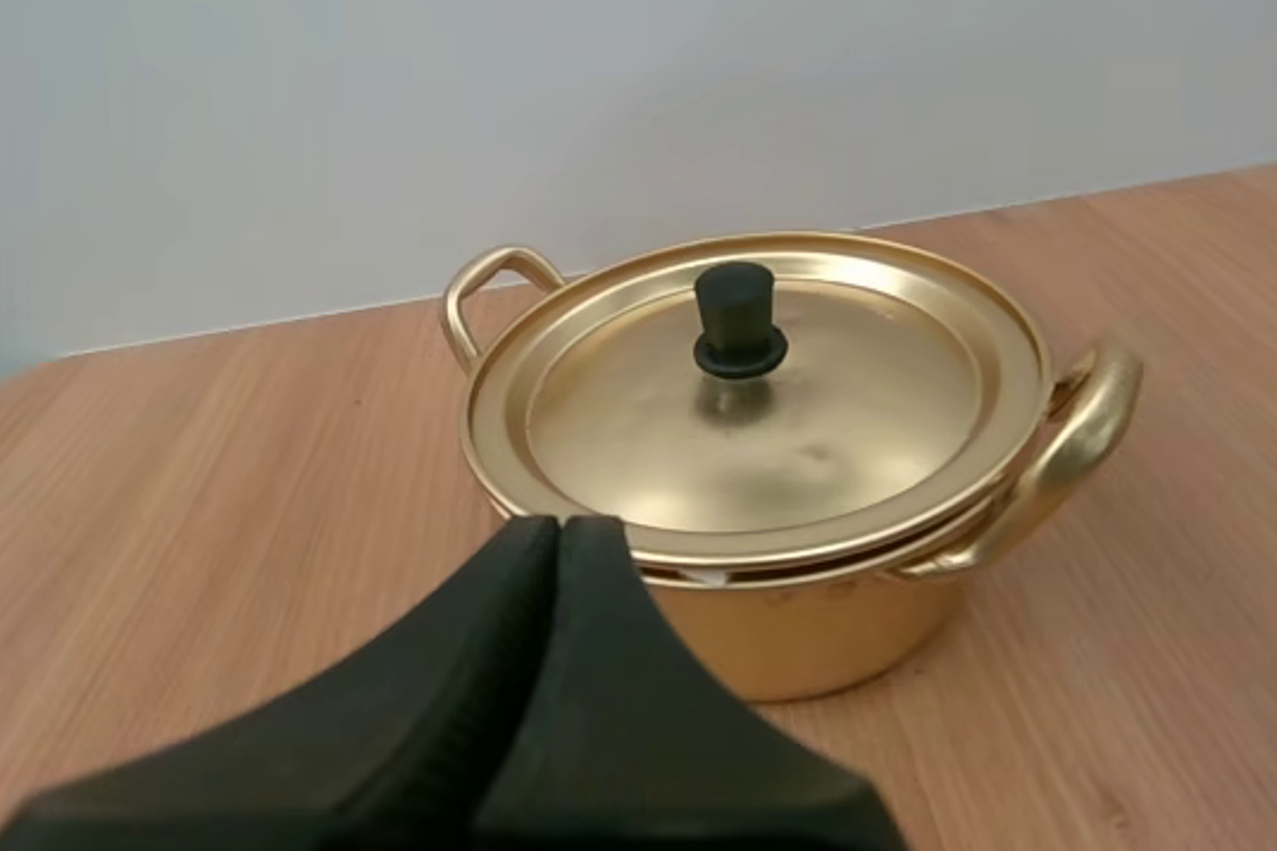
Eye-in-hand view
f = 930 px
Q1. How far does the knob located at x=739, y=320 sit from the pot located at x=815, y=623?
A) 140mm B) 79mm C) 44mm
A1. B

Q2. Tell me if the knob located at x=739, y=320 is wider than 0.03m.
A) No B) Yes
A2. A

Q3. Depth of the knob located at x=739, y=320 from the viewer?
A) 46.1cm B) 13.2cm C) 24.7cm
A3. C

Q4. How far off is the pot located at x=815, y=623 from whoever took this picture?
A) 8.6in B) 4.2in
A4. A

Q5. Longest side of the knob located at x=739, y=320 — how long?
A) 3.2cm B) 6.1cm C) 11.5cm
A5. A

